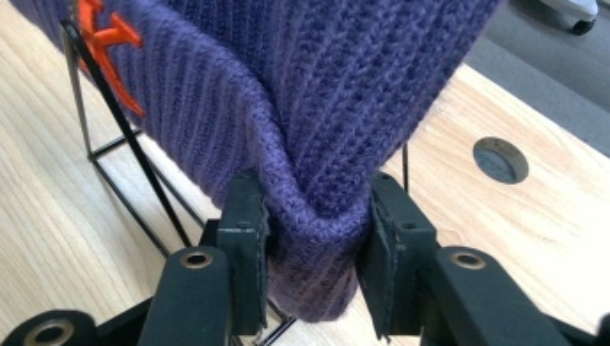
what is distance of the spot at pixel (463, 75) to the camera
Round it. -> I'd estimate 0.40 m.
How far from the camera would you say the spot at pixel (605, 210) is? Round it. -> It's 0.34 m away.
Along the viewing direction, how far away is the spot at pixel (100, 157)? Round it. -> About 0.29 m.
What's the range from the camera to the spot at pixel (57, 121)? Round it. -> 0.30 m or so.
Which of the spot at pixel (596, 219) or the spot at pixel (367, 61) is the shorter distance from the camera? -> The spot at pixel (367, 61), by the look of it.
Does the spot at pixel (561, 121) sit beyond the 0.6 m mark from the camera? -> yes
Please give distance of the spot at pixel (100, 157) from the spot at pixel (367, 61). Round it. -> roughly 0.28 m
